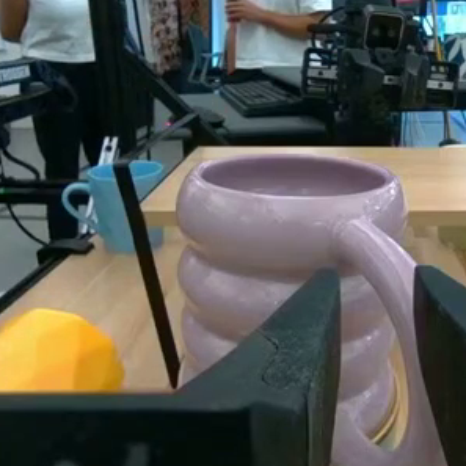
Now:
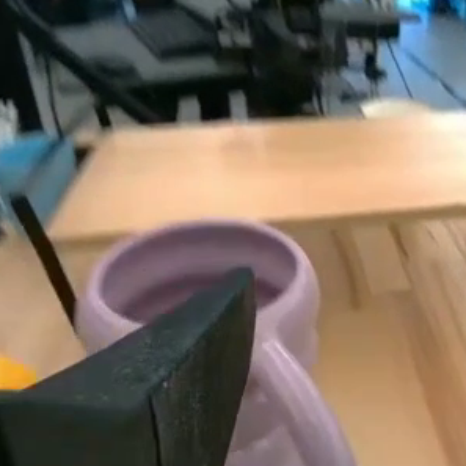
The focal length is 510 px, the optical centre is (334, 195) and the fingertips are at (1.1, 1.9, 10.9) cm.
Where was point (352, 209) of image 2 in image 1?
[427, 208]
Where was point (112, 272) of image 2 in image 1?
[213, 175]
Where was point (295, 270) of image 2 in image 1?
[384, 182]
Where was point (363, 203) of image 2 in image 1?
[439, 205]
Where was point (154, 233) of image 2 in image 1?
[252, 156]
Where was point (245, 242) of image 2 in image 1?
[337, 175]
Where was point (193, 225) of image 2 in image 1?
[285, 157]
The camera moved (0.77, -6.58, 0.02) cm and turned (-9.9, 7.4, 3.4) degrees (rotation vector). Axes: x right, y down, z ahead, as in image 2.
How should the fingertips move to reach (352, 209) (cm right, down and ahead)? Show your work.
Match in image 1: (427, 208)
Lens distortion: small
Corrected for the turn = (427, 208) rotated by (9.9, -7.4, -3.4) degrees = (359, 116)
Disparity in y = 116 - 209 = -93 px
Pixels from centre = 116 - 195 = -79 px
Depth = (focal length * move down - pixels from centre * move ahead) / disparity = (510 * (-6.58) - (-79) * 0.02) / (-93) = (-3355.8 - (-1.58)) / (-93) = -3354.22 / (-93) = 36.1 cm
Right of the camera = (x - centre x) * depth / focal length = (352 - 334) * 36.1 / 510 = 1.3 cm
Down from the camera = (y - centre y) * depth / focal length = (209 - 195) * 36.1 / 510 = 1.0 cm
Offset = (right, down, depth) - fingertips = (1.3, 1.0, 36.1) - (1.1, 1.9, 10.9) = (0.2, -0.9, 25.2) cm
Between the fingers? no
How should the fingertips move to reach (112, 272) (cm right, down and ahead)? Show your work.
Match in image 1: (213, 175)
Lens distortion: small
Corrected for the turn = (213, 175) rotated by (9.9, -7.4, -3.4) degrees = (133, 92)
Disparity in y = 92 - 272 = -180 px
Pixels from centre = 92 - 195 = -103 px
Depth = (focal length * move down - pixels from centre * move ahead) / disparity = (510 * (-6.58) - (-103) * 0.02) / (-180) = (-3355.8 - (-2.06)) / (-180) = -3353.74 / (-180) = 18.6 cm
Right of the camera = (x - centre x) * depth / focal length = (112 - 334) * 18.6 / 510 = -8.1 cm
Down from the camera = (y - centre y) * depth / focal length = (272 - 195) * 18.6 / 510 = 2.8 cm
Offset = (right, down, depth) - fingertips = (-8.1, 2.8, 18.6) - (1.1, 1.9, 10.9) = (-9.2, 0.9, 7.7) cm
Between the fingers? no
